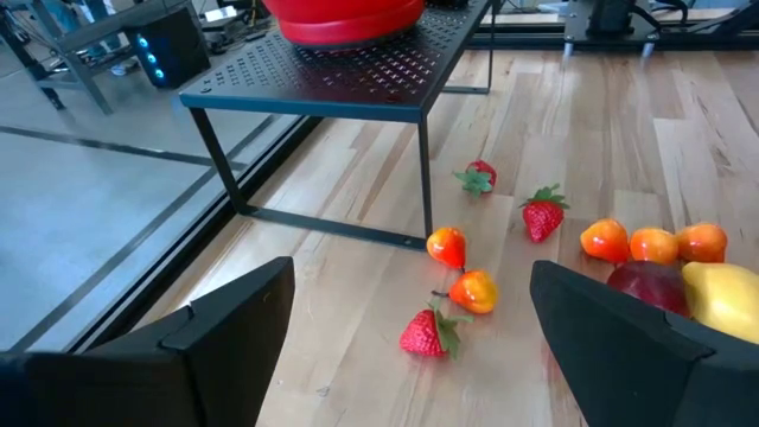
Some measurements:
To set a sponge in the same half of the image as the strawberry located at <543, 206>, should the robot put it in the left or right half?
right
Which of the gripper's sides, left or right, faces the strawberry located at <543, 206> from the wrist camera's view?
right
